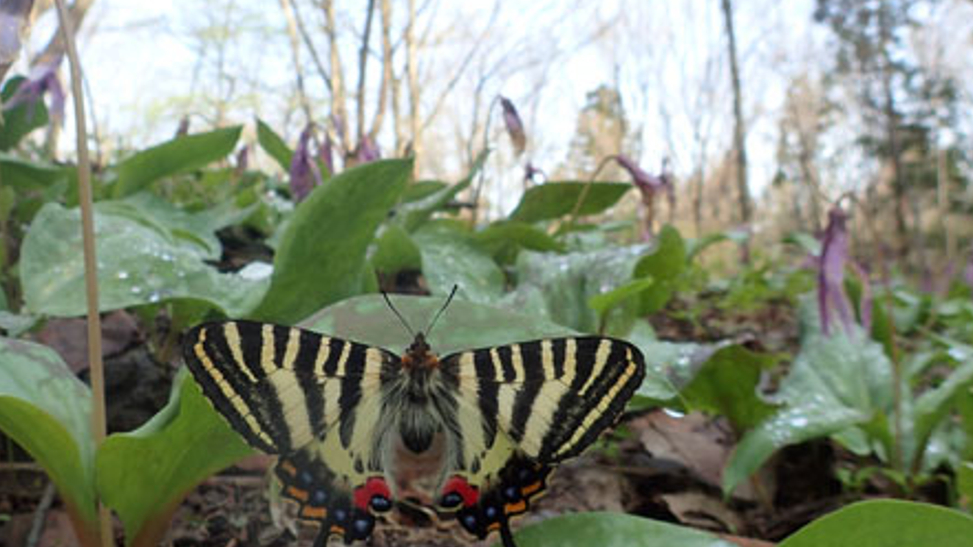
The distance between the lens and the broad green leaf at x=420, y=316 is 167 mm.
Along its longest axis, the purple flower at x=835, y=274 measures 36 mm.
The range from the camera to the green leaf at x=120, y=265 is 224 mm.
